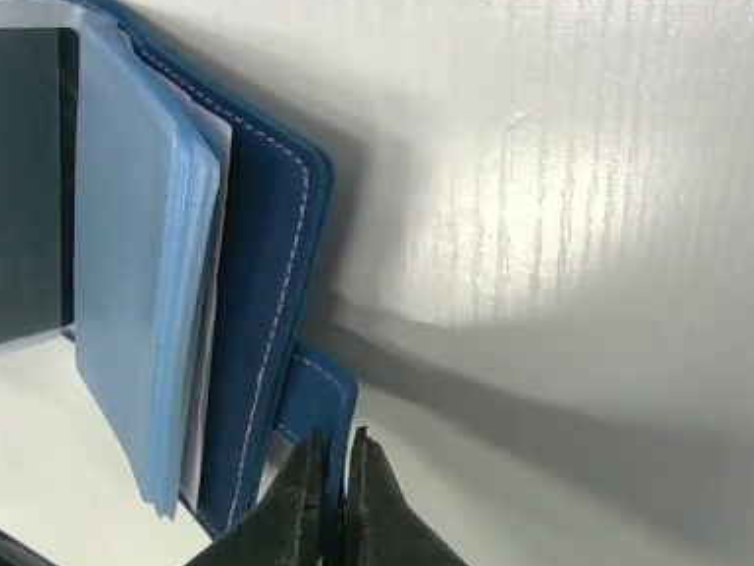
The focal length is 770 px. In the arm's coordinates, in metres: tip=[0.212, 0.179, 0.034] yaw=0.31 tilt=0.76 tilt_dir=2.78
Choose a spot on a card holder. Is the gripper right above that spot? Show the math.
Card holder: at (271, 382)
Spot straight below the gripper: (409, 411)
Gap right in the picture ≈ -0.018 m
Gap up in the picture ≈ 0.011 m
Picture right, in the arm's axes = (cos(yaw), sin(yaw)) = (cos(0.31), sin(0.31)) = (0.952, 0.305)
Picture up, in the arm's axes = (-sin(yaw), cos(yaw)) = (-0.305, 0.952)
Move = gap right × picture right + gap up × picture up = -0.018 × (0.952, 0.305) + 0.011 × (-0.305, 0.952) = (-0.020, 0.005) m
Target = tip + move = (0.212, 0.179) + (-0.020, 0.005) = (0.192, 0.184) m
Distance to move = √((-0.020)² + 0.005²) = 0.021 m
Lined up (within 0.02 m)? 0.021 ≥ 0.02, so no
